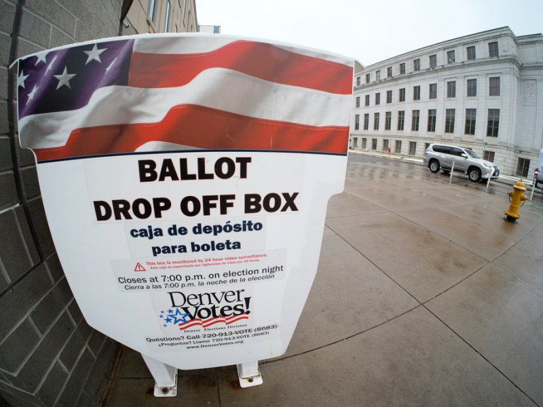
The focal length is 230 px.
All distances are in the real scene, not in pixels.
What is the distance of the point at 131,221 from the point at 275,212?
27.3 inches

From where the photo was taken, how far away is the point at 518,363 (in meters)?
2.11

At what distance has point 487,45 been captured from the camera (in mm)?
28234

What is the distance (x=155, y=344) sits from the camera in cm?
141

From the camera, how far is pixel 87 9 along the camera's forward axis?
5.64 feet

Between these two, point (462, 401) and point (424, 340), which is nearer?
point (462, 401)

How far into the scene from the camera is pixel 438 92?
1240 inches

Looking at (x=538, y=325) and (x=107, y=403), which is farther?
(x=538, y=325)

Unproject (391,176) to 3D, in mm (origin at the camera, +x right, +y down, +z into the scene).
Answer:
(6139, -1401, 11930)

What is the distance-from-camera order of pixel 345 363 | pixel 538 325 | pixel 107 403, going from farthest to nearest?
pixel 538 325 → pixel 345 363 → pixel 107 403

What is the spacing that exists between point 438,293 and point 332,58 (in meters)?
3.16

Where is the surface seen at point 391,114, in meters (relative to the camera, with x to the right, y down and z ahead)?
(19.01, -13.98, 36.94)

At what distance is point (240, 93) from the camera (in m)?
1.05

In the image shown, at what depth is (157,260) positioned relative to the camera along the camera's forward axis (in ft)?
3.91

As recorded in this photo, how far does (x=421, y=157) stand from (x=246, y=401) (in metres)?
37.1

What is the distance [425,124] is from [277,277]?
1545 inches

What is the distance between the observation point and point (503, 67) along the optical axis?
26.5 meters

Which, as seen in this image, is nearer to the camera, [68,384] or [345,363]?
[68,384]

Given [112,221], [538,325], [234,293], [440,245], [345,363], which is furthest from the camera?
[440,245]

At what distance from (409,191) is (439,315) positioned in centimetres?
672

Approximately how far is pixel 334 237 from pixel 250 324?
3.06 meters

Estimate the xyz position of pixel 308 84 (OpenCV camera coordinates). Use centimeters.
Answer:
(17, -56, 109)

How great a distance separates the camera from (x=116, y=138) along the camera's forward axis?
1.03 meters
